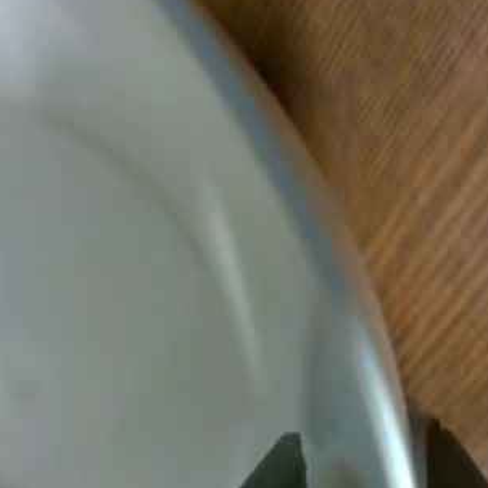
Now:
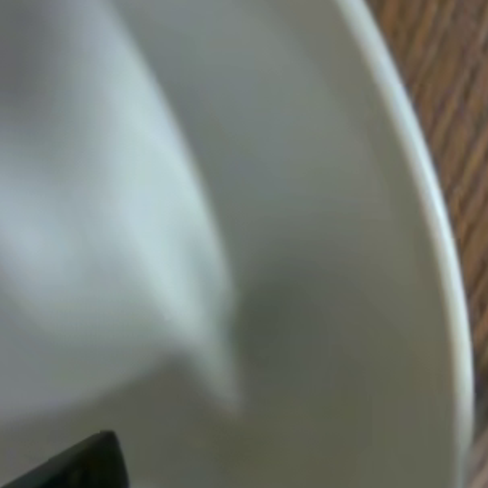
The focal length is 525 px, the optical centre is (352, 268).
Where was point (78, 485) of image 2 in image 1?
on the gripper
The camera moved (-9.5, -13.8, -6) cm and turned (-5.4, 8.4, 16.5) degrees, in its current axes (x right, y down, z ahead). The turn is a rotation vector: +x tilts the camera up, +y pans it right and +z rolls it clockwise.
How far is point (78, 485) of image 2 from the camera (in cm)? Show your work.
Same point in image 1: it moves with the camera, so can't triangulate
Depth by eye ≈ 8.1 cm
